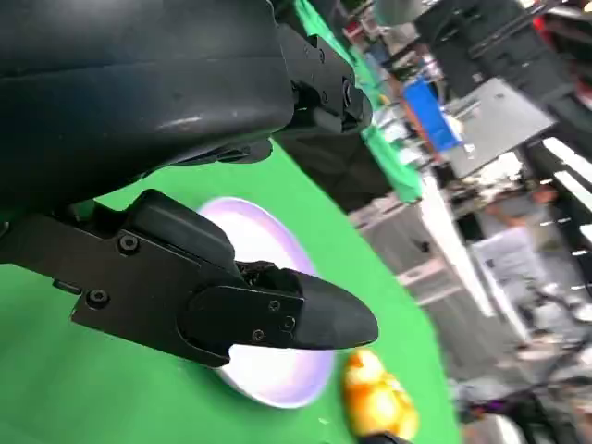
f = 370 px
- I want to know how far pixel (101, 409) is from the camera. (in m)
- Looks like 0.196 meters.
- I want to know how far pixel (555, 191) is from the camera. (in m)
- Looks like 4.432 meters.
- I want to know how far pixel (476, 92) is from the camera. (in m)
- Looks like 1.747 meters.
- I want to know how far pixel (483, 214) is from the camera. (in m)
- Looks like 4.504 meters.
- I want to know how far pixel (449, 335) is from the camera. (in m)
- Looks like 3.733 meters.
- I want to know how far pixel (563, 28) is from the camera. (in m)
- Looks like 4.494 meters.
